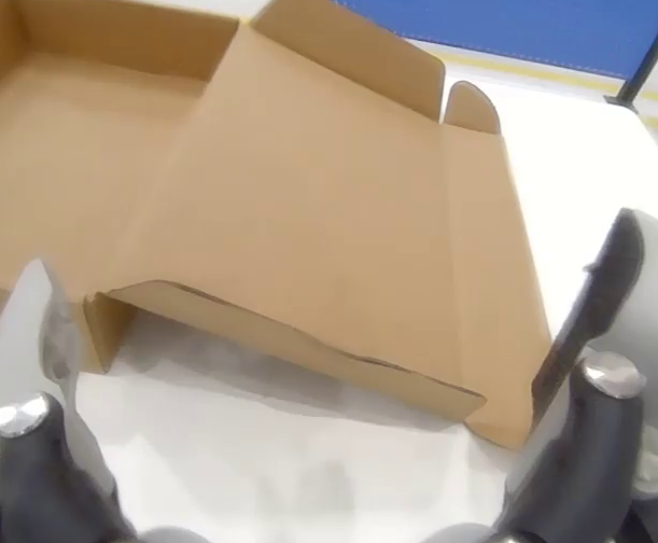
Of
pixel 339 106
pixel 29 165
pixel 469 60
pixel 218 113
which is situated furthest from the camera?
pixel 469 60

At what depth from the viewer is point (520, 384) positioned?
32.0 centimetres

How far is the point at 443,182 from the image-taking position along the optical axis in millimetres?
429

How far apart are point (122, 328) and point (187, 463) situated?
8.5 centimetres

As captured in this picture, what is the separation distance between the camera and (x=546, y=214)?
443 mm

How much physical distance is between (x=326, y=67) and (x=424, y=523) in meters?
0.374

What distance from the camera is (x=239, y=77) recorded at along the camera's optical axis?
0.392m

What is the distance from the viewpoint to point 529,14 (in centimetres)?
223.9

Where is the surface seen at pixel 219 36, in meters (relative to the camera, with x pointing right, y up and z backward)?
(-0.104, 0.213, -0.456)

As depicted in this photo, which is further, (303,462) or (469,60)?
(469,60)

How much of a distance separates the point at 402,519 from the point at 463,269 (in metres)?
0.174

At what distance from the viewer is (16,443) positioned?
0.261 feet

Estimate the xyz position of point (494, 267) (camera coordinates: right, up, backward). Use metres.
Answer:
(0.119, 0.002, -0.382)

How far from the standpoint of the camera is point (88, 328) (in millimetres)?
261

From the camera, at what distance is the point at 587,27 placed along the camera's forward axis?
2277 millimetres

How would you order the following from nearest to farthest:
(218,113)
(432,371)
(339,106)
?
(432,371)
(218,113)
(339,106)

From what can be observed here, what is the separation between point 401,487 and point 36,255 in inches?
10.39

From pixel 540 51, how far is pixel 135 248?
2594 mm

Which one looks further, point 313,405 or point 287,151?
point 287,151

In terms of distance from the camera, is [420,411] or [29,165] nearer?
[420,411]

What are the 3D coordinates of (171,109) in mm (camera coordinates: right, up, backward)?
(-144, 144, -452)

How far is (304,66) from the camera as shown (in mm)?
446

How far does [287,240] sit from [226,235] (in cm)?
3.8
